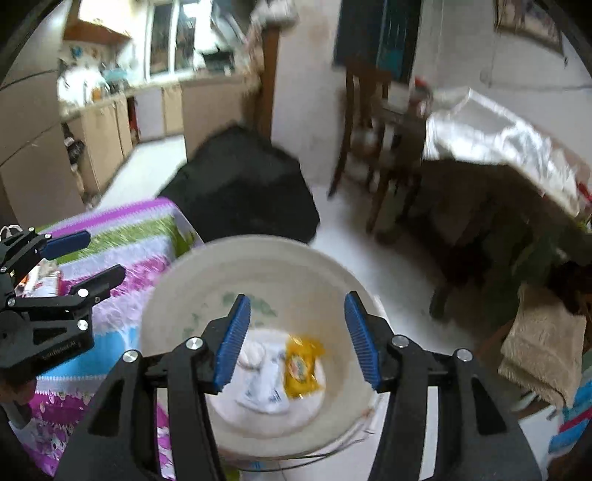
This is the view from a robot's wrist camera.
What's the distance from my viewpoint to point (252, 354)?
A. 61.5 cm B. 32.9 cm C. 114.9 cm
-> B
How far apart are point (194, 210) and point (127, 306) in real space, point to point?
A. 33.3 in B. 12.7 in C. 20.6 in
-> A
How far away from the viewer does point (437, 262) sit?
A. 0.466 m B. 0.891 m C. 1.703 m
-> B
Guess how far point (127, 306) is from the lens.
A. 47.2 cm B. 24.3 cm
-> B
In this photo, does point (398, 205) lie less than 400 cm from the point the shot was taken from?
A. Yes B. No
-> A
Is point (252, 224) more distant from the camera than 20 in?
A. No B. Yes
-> B
